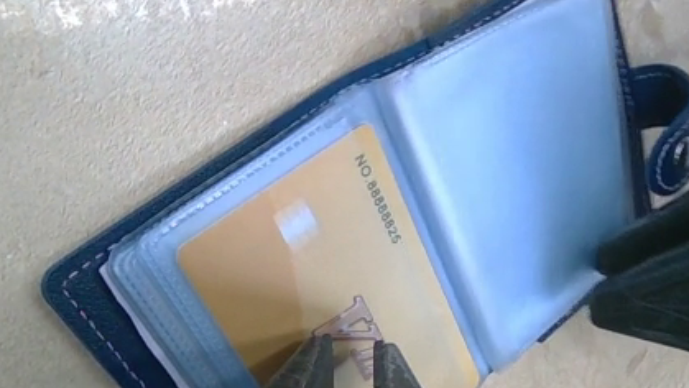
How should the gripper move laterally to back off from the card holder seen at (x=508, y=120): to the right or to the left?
left
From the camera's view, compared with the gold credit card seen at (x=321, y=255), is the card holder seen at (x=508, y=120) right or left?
right
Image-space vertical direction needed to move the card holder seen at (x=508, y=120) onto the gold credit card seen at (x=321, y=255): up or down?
down
